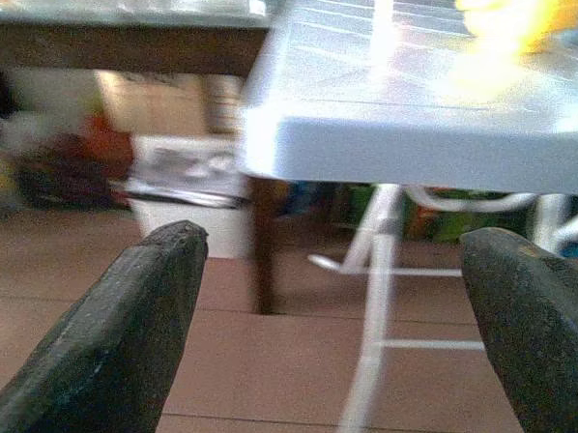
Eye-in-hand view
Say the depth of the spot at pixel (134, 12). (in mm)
583 millimeters

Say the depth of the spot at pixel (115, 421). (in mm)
61 millimeters

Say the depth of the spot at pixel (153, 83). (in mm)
1120 millimeters

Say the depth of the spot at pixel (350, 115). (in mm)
223 millimeters

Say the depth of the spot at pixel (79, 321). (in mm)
61 millimeters

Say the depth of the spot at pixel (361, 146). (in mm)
226 millimeters

